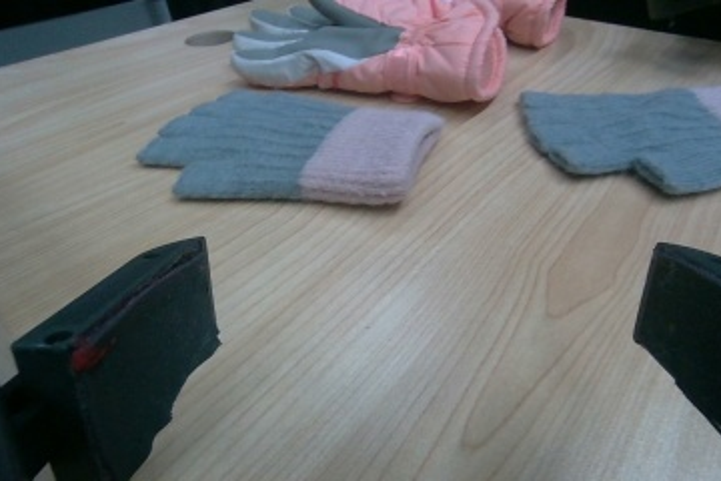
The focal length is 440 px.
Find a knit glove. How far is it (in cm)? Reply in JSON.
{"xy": [277, 145], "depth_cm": 23.3}
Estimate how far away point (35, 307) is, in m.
0.165
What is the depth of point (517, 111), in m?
0.281
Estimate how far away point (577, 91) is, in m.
0.303
